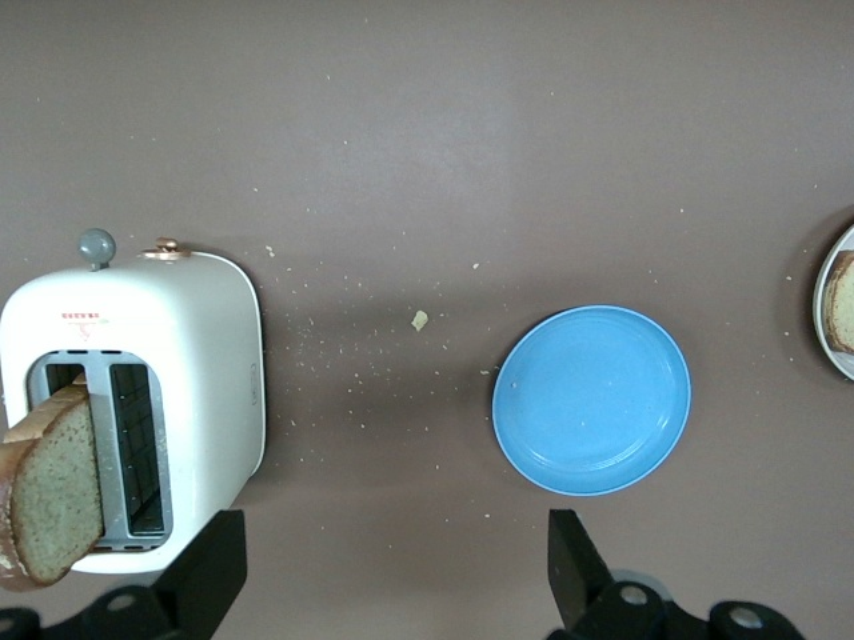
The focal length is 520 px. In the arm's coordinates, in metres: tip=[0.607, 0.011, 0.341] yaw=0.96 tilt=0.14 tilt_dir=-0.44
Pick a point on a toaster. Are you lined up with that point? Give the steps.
Toaster: at (200, 347)
Where the gripper would land: (411, 308)
Gap right in the image ≈ -0.145 m
Gap up in the image ≈ 0.006 m, after correcting for the viewing angle (in raw pixels, the point is below the landing spot)
Image right, in the arm's axes = (cos(yaw), sin(yaw)) = (cos(0.96), sin(0.96)) = (0.574, 0.819)
Image up, in the arm's axes = (-sin(yaw), cos(yaw)) = (-0.819, 0.574)
Move = gap right × image right + gap up × image up = -0.145 × (0.574, 0.819) + 0.006 × (-0.819, 0.574) = (-0.088, -0.115) m
Target = tip + move = (0.607, 0.011) + (-0.088, -0.115) = (0.519, -0.104) m
Length of the move = √((-0.088)² + (-0.115)²) = 0.145 m
Lined up (within 0.02 m)? 0.145 ≥ 0.02, so no
